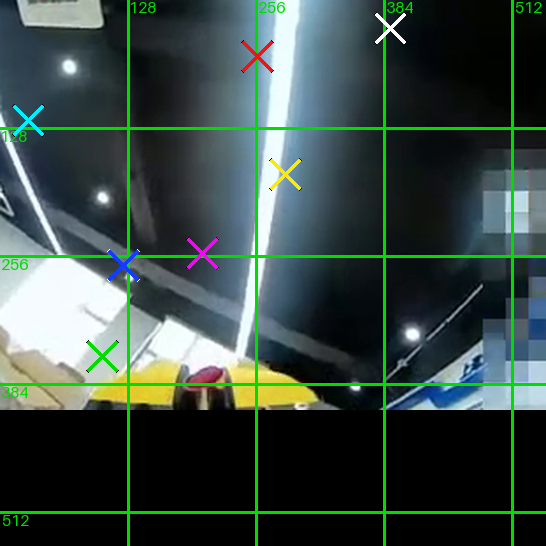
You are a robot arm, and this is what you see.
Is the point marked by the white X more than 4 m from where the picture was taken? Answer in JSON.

{"estimate": false}

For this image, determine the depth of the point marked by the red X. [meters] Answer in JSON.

{"estimate_m": 2.12}

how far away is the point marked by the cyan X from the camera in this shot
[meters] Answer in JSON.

{"estimate_m": 3.26}

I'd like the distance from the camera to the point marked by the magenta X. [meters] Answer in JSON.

{"estimate_m": 3.63}

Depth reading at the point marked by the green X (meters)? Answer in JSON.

{"estimate_m": 4.50}

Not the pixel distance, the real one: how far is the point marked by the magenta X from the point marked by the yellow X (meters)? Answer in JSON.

{"estimate_m": 1.41}

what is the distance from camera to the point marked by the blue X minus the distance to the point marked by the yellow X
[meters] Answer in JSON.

{"estimate_m": 1.98}

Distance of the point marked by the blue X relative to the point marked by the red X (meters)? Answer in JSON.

{"estimate_m": 3.64}

